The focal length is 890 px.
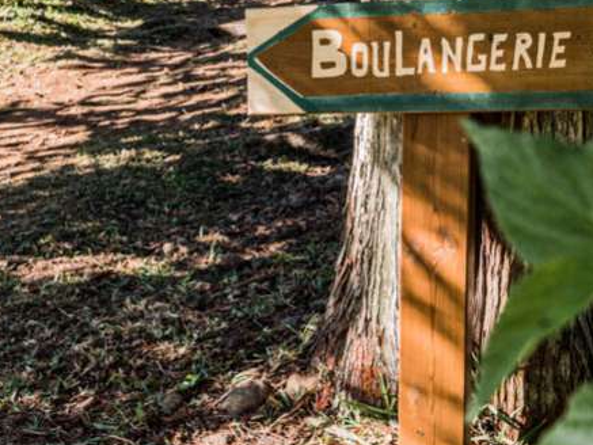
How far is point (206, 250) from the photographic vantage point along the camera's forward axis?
3764 mm

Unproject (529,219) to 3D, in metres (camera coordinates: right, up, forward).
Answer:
(0.08, 0.00, 0.29)

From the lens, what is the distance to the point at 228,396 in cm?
281

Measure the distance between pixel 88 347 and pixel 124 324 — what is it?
0.17 metres

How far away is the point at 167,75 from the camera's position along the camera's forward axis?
759 cm

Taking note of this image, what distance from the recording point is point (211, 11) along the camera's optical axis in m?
10.3

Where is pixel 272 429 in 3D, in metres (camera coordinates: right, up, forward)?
(-0.07, -0.62, 2.68)

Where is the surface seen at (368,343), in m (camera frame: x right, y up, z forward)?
(0.21, -0.35, 2.62)

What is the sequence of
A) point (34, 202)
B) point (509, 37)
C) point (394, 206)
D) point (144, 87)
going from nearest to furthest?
point (509, 37) < point (394, 206) < point (34, 202) < point (144, 87)

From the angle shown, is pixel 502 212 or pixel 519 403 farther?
pixel 519 403

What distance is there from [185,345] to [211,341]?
0.09 m

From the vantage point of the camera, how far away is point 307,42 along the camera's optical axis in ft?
6.80

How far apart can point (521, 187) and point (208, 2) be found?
11006 mm

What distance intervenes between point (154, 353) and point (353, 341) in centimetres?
81

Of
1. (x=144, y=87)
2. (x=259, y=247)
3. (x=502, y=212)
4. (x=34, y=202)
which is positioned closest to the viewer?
(x=502, y=212)

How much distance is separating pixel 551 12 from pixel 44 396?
2055 millimetres

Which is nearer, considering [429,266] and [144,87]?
[429,266]

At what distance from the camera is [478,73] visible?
1.95 m

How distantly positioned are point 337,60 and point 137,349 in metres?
1.52

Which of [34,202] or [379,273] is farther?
[34,202]

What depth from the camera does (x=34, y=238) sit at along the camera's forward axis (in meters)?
4.17

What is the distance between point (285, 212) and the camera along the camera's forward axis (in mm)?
4023

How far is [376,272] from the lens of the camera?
2.57 m
